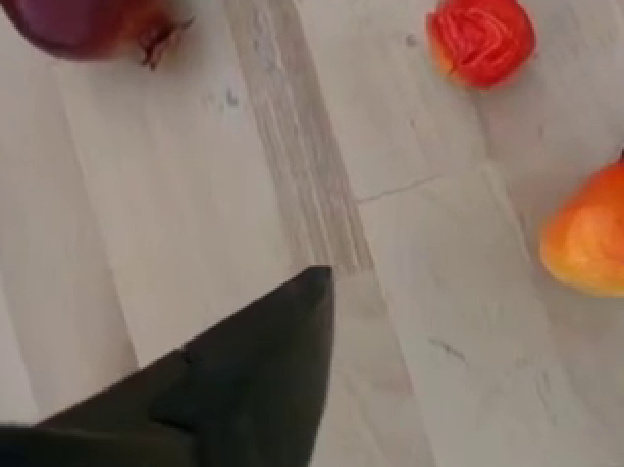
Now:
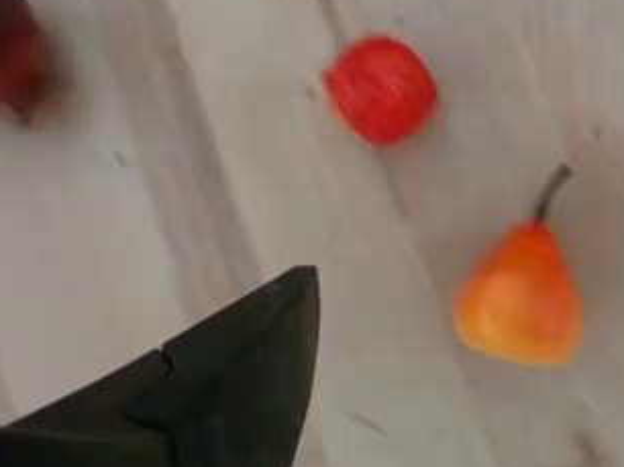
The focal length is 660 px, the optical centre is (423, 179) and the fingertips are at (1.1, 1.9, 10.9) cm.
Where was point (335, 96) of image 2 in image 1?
[438, 40]
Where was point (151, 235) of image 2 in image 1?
[258, 169]
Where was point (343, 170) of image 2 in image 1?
[439, 112]
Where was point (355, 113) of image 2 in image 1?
[459, 55]
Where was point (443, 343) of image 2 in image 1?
[527, 277]
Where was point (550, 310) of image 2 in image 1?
out of view
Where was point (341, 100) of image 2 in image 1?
[445, 43]
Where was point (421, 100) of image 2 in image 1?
[520, 46]
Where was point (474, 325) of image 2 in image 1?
[560, 257]
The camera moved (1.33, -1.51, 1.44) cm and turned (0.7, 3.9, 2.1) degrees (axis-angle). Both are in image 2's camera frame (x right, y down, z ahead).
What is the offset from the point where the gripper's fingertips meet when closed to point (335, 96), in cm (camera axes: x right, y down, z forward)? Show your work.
Same point in image 1: (438, 40)
Lens distortion: small
Corrected for the turn = (438, 40) rotated by (-0.7, -3.9, -2.1) degrees = (388, 49)
Parallax in x = 388 − 335 = 53 px
Pixels from centre = 388 − 423 = -35 px
Depth = (focal length × move right − pixels from centre × move ahead) ÷ parallax = (660 × 1.33 − (-35) × 1.44) ÷ 53 = (877.8 − (-50.4)) ÷ 53 = 928.2 ÷ 53 = 17.5 cm
Right of the camera = (x − centre x) × depth ÷ focal length = (335 − 423) × 17.5 ÷ 660 = -2.3 cm
Down from the camera = (y − centre y) × depth ÷ focal length = (96 − 179) × 17.5 ÷ 660 = -2.2 cm
From the fingertips = (right, down, depth) − fingertips = (-2.3, -2.2, 17.5) − (1.1, 1.9, 10.9) = (-3.4, -4.1, 6.6) cm
Is that point where the fingertips would close? no
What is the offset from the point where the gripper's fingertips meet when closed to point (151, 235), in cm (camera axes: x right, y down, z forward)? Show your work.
Same point in image 1: (258, 169)
Lens distortion: small
Corrected for the turn = (258, 169) rotated by (-0.7, -3.9, -2.1) degrees = (209, 184)
Parallax in x = 209 − 151 = 58 px
Pixels from centre = 209 − 423 = -214 px
Depth = (focal length × move right − pixels from centre × move ahead) ÷ parallax = (660 × 1.33 − (-214) × 1.44) ÷ 58 = (877.8 − (-308.16)) ÷ 58 = 1185.96 ÷ 58 = 20.4 cm
Right of the camera = (x − centre x) × depth ÷ focal length = (151 − 423) × 20.4 ÷ 660 = -8.4 cm
Down from the camera = (y − centre y) × depth ÷ focal length = (235 − 179) × 20.4 ÷ 660 = 1.7 cm
From the fingertips = (right, down, depth) − fingertips = (-8.4, 1.7, 20.4) − (1.1, 1.9, 10.9) = (-9.5, -0.2, 9.5) cm
Is that point where the fingertips would close? no
